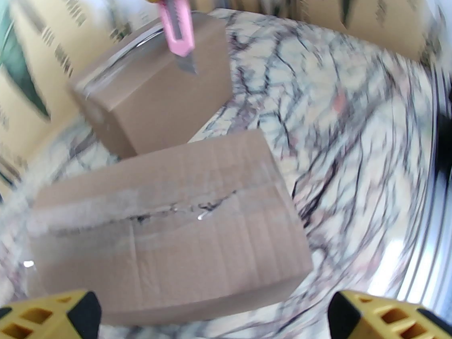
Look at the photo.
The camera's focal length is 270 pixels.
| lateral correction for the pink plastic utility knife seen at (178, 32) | left |
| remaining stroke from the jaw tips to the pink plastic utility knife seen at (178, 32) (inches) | 8 |
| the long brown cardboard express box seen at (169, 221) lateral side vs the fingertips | left |
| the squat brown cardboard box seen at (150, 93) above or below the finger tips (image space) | above |
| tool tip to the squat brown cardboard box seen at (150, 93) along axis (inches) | 11 |
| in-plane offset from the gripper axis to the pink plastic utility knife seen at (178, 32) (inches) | left: 1 / up: 4 |
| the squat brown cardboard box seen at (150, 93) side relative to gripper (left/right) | left |
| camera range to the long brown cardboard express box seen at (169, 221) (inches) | 7 |
